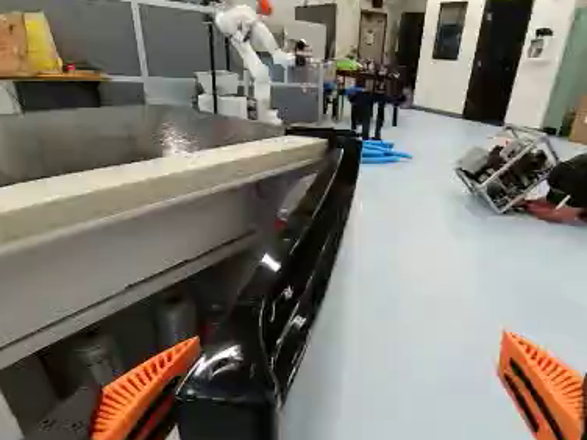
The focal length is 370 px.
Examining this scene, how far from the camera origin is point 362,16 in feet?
27.27

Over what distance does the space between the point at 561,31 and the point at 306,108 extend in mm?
4461

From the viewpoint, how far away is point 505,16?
6133 mm

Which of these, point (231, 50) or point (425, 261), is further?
point (231, 50)

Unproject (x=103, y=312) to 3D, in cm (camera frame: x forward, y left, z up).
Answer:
(42.5, 20.0, -10.2)

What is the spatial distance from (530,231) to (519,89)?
5.04m

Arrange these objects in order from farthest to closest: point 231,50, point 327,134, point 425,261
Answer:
point 231,50, point 425,261, point 327,134

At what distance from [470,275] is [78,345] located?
5.518 ft

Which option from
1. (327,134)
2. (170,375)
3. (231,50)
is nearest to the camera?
(170,375)

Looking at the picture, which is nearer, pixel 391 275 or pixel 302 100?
pixel 391 275

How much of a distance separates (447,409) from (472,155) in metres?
2.21

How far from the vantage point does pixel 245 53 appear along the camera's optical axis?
2.80 m

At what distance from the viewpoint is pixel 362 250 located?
6.359ft

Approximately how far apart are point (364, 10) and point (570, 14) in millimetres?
4173

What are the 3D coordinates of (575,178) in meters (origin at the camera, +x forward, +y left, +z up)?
(2.254, -1.872, 0.287)

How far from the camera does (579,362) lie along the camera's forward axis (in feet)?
3.79

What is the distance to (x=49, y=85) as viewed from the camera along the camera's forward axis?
2.84m

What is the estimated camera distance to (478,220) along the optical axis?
2387 mm

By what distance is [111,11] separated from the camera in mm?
2921

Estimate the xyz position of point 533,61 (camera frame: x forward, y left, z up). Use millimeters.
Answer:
(5824, -3914, 2605)

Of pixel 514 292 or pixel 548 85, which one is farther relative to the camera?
pixel 548 85

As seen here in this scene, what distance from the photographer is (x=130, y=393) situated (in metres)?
0.14

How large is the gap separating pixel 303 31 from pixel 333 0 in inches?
179.84
